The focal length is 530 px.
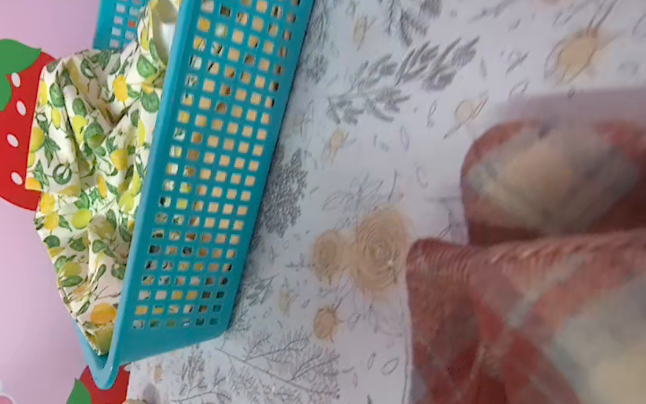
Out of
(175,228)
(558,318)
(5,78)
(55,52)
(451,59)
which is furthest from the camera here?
(55,52)

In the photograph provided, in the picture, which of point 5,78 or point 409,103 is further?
point 5,78

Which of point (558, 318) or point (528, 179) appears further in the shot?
point (528, 179)

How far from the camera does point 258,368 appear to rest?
377 millimetres

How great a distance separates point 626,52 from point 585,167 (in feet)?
0.15

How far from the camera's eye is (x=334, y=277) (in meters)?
0.33

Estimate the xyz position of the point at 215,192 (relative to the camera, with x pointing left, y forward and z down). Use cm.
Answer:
(7.6, 36.5, -0.7)

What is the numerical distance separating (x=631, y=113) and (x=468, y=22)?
0.286 ft

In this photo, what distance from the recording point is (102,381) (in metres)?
0.34

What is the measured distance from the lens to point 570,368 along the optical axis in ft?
0.58

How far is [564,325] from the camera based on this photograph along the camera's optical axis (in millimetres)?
174

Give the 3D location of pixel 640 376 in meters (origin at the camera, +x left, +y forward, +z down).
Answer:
(-0.078, 0.163, 0.043)

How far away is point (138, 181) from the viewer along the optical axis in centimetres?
44.4

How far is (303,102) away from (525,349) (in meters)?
0.24

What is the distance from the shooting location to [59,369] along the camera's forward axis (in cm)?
59.8

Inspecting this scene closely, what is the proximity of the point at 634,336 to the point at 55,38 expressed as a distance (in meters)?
0.62

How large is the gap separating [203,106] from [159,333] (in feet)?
0.50

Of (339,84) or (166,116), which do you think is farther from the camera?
(339,84)

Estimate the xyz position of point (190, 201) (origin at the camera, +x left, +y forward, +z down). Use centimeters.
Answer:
(9.0, 34.8, -0.1)

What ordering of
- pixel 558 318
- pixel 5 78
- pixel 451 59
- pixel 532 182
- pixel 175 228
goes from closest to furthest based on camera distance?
1. pixel 558 318
2. pixel 532 182
3. pixel 451 59
4. pixel 175 228
5. pixel 5 78

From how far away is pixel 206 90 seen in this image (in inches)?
13.36

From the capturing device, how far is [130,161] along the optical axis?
479mm

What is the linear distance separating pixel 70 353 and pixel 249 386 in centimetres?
34.8
